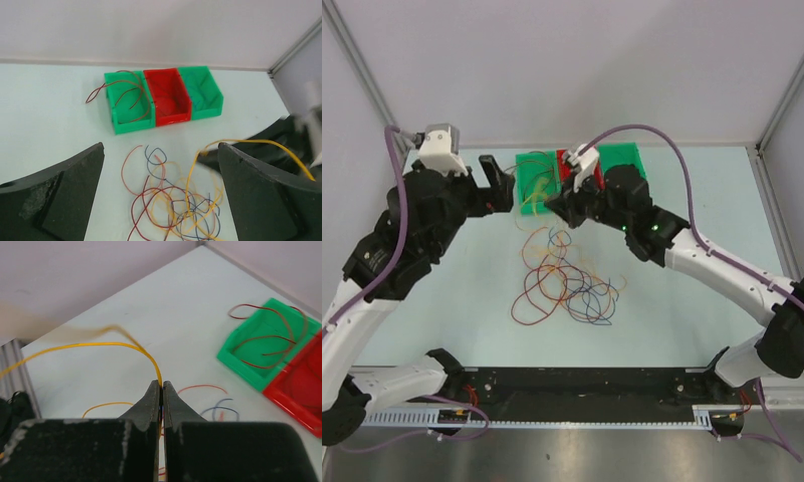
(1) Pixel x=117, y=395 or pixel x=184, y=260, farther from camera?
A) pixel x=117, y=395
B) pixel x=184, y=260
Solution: B
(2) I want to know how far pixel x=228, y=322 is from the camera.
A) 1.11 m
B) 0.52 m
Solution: B
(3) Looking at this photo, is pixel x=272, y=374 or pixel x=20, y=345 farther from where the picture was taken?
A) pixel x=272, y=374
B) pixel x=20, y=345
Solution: B
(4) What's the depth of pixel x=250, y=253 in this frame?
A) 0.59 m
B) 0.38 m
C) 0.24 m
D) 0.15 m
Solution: A
